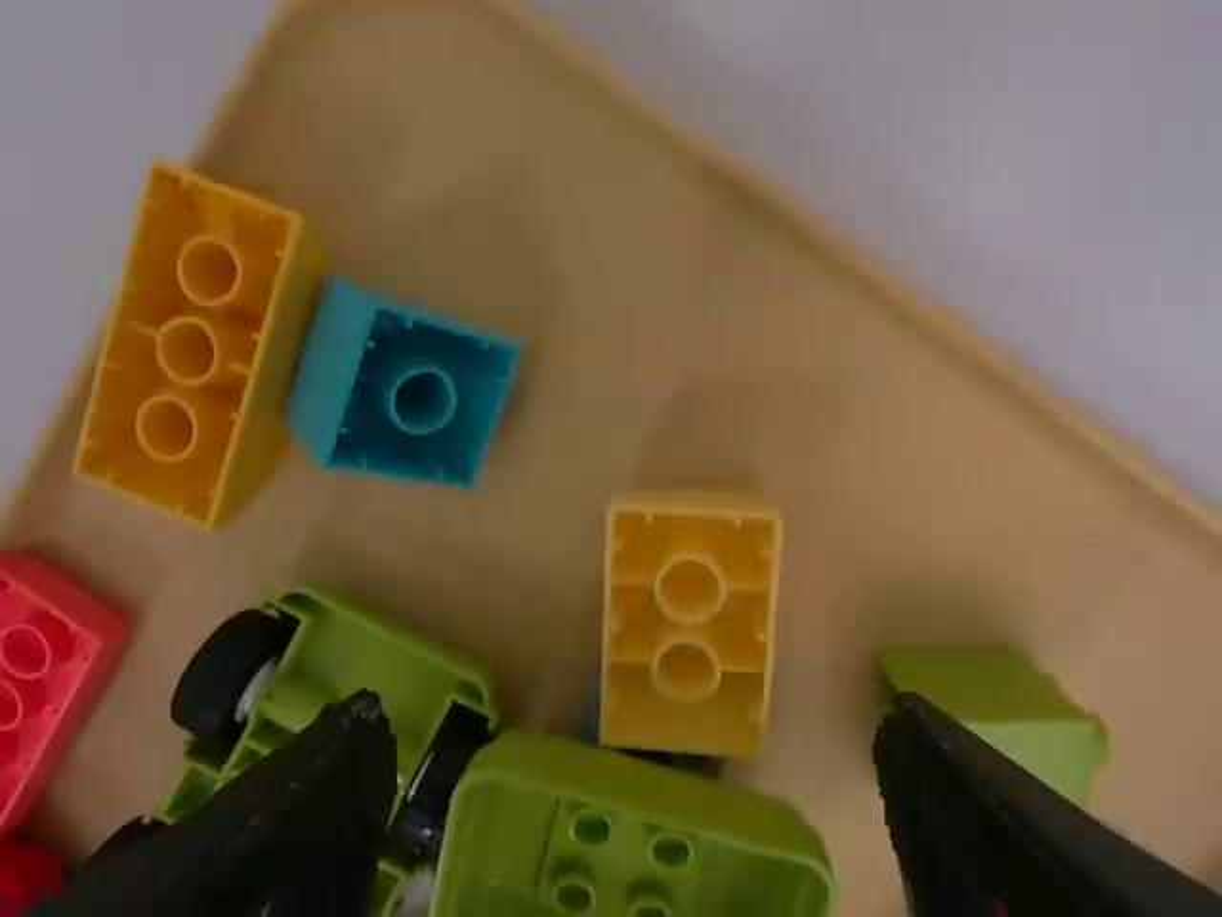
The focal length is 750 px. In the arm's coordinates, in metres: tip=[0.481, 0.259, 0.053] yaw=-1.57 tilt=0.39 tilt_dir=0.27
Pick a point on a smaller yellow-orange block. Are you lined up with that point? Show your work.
Smaller yellow-orange block: at (694, 558)
Going straight down, the gripper lands at: (658, 623)
Offset right in the picture ~ 0.006 m
Offset up in the picture ~ 0.013 m
Picture right, in the arm's axes = (cos(yaw), sin(yaw)) = (cos(-1.57), sin(-1.57)) = (0.001, -1.000)
Picture up, in the arm's axes = (-sin(yaw), cos(yaw)) = (1.000, 0.001)
Move = offset right * picture right + offset up * picture up = 0.006 * (0.001, -1.000) + 0.013 * (1.000, 0.001) = (0.013, -0.006) m
Goal = tip + move = (0.481, 0.259) + (0.013, -0.006) = (0.494, 0.253) m
Length of the move = sqrt(0.013**2 + (-0.006)**2) = 0.014 m
Lined up (within 0.02 m)? 0.014 < 0.02, so yes
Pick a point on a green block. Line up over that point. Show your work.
Green block: at (986, 686)
Going straight down, the gripper lands at: (658, 623)
Offset right in the picture ~ 0.062 m
Offset up in the picture ~ -0.013 m
Picture right, in the arm's axes = (cos(yaw), sin(yaw)) = (cos(-1.57), sin(-1.57)) = (0.001, -1.000)
Picture up, in the arm's axes = (-sin(yaw), cos(yaw)) = (1.000, 0.001)
Move = offset right * picture right + offset up * picture up = 0.062 * (0.001, -1.000) + (-0.013) * (1.000, 0.001) = (-0.013, -0.062) m
Goal = tip + move = (0.481, 0.259) + (-0.013, -0.062) = (0.468, 0.197) m
Length of the move = sqrt((-0.013)**2 + (-0.062)**2) = 0.063 m
Lined up already (within 0.02 m)? 0.063 >= 0.02, so no
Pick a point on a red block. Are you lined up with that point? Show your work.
Red block: at (62, 639)
Going straight down, the gripper lands at: (658, 623)
Offset right in the picture ~ -0.142 m
Offset up in the picture ~ -0.012 m
Picture right, in the arm's axes = (cos(yaw), sin(yaw)) = (cos(-1.57), sin(-1.57)) = (0.001, -1.000)
Picture up, in the arm's axes = (-sin(yaw), cos(yaw)) = (1.000, 0.001)
Move = offset right * picture right + offset up * picture up = -0.142 * (0.001, -1.000) + (-0.012) * (1.000, 0.001) = (-0.012, 0.142) m
Goal = tip + move = (0.481, 0.259) + (-0.012, 0.142) = (0.469, 0.401) m
Length of the move = sqrt((-0.012)**2 + 0.142**2) = 0.143 m
Lined up (within 0.02 m)? 0.143 >= 0.02, so no
